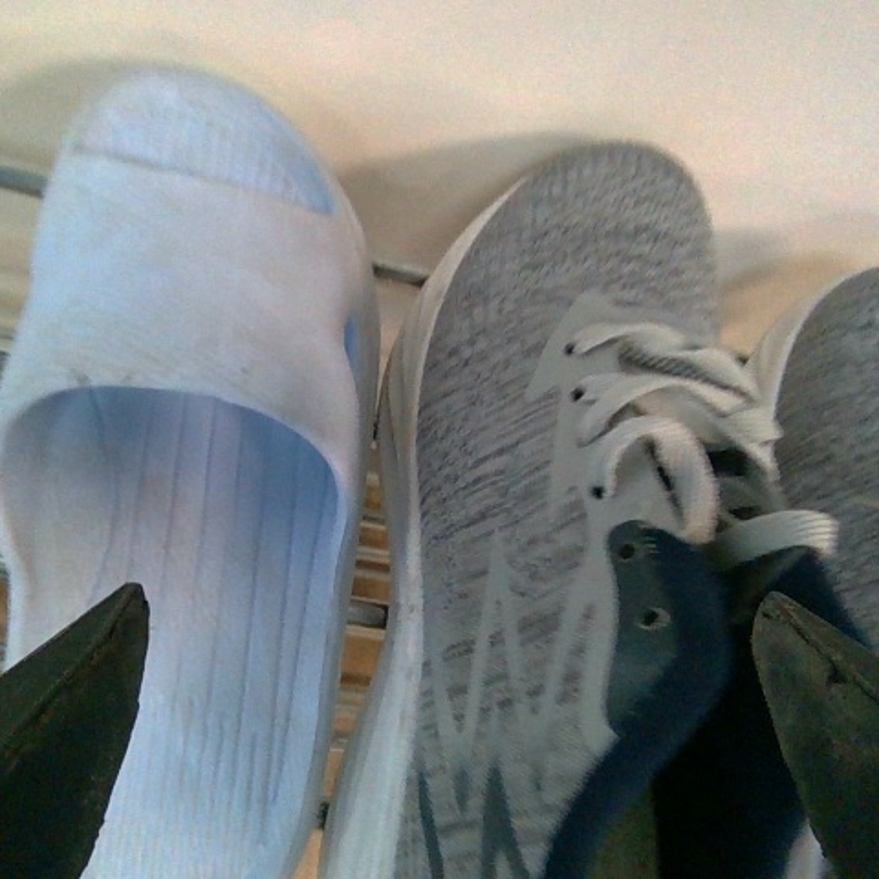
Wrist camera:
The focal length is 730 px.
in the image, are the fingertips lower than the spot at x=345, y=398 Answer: Yes
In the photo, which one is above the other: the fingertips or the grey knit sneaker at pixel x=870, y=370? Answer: The grey knit sneaker at pixel x=870, y=370
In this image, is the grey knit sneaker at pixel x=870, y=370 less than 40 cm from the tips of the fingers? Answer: Yes
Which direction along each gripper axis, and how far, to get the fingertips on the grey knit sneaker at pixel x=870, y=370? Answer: Right by 15.0 cm, then down by 2.8 cm, then forward by 14.4 cm
